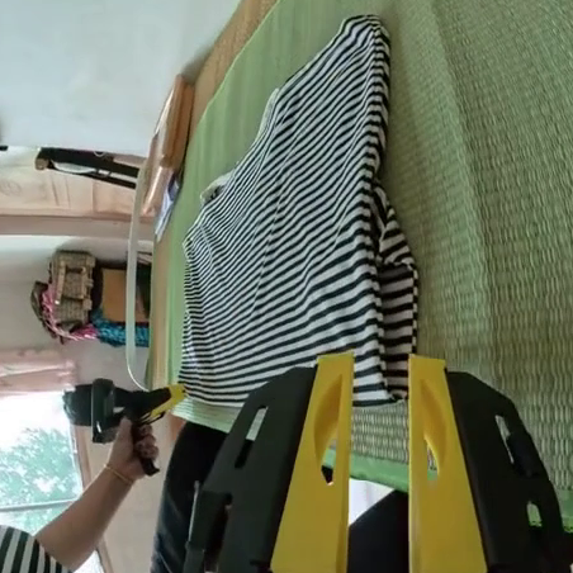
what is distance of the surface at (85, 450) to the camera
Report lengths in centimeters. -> 286 centimeters
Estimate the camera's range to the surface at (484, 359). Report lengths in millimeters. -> 178 millimeters
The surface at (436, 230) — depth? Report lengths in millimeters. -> 229 millimeters
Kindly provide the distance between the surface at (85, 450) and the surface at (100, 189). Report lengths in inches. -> 90 inches
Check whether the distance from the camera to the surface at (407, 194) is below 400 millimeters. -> yes
